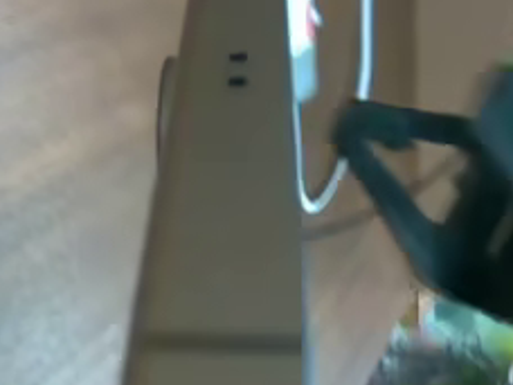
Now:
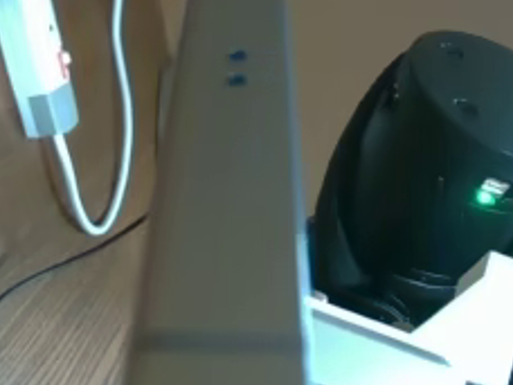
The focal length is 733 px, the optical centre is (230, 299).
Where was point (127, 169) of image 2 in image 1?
hidden
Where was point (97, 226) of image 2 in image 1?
[313, 202]
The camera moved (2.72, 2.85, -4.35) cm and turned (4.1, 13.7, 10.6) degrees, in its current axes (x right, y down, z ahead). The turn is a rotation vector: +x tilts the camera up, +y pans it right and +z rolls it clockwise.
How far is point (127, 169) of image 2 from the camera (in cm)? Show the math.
Same point in image 1: hidden, so can't triangulate
Estimated depth: about 69.6 cm
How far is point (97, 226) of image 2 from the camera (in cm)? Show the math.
Same point in image 1: (313, 202)
Lens distortion: small
Corrected for the turn = (313, 202) rotated by (-4.1, -13.7, -10.6) degrees = (123, 257)
Parallax in y = 257 - 226 = 31 px
Pixels from centre = 257 - 299 = -42 px
Depth = (focal length * move down - pixels from centre * move ahead) / parallax = (733 * 2.85 - (-42) * (-4.35)) / 31 = (2089.05 - 182.7) / 31 = 1906.35 / 31 = 61.5 cm
